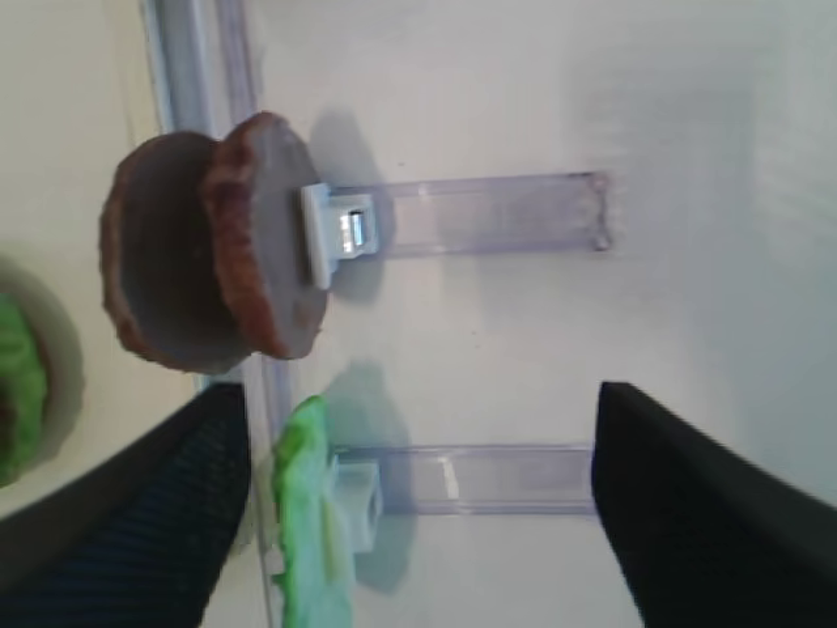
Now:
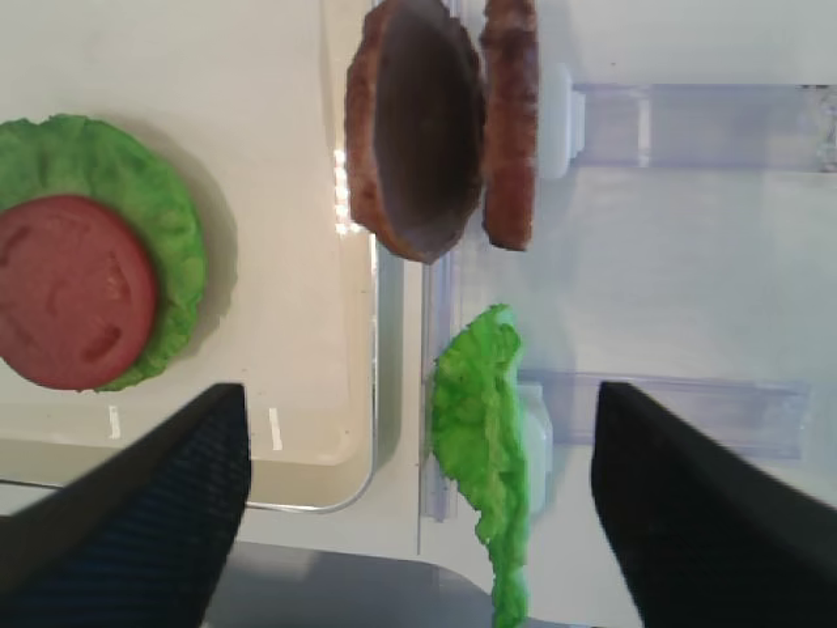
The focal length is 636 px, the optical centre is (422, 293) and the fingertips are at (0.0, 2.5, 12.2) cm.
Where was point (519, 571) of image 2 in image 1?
out of view
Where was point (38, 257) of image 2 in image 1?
out of view
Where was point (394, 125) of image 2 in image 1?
[148, 264]
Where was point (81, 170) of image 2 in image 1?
out of view
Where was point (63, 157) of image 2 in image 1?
out of view
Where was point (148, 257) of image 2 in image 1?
out of view
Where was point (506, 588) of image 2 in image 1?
out of view
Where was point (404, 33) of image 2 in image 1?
[153, 178]
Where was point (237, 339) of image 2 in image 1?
[91, 438]
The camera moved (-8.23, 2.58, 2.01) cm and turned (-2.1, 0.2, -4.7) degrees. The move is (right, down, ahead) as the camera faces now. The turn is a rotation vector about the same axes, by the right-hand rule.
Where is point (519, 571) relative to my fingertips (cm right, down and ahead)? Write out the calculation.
Same point in image 1: out of view, so can't triangulate
Depth by eye ≈ 20.3 cm
Right of the camera = (x − centre x) × depth / focal length = (519 − 422) × 20.3 / 636 = 3.1 cm
Down from the camera = (y − centre y) × depth / focal length = (571 − 293) × 20.3 / 636 = 8.9 cm
From the fingertips = (right, down, depth) − fingertips = (3.1, 8.9, 20.3) − (0.0, 2.5, 12.2) = (3.1, 6.4, 8.1) cm
Would closing now pinch that exact spot? no
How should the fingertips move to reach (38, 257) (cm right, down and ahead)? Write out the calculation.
Same point in image 1: out of view, so can't triangulate
Depth by eye ≈ 27.1 cm
Right of the camera ≈ -16.1 cm
Down from the camera ≈ -1.6 cm
From the fingertips = (right, down, depth) − fingertips = (-16.1, -1.6, 27.1) − (0.0, 2.5, 12.2) = (-16.1, -4.1, 14.9) cm
Would closing now pinch that exact spot? no
